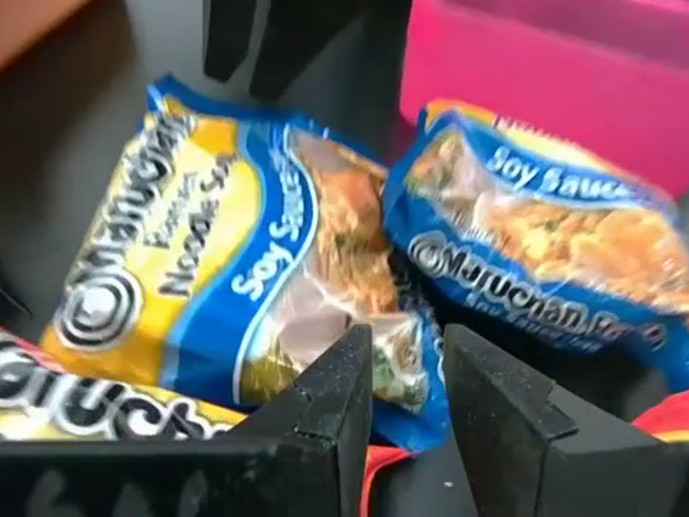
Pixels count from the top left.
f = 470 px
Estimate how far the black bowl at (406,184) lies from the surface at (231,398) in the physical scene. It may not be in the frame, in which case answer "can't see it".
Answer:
can't see it
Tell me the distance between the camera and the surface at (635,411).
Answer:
15.6 centimeters
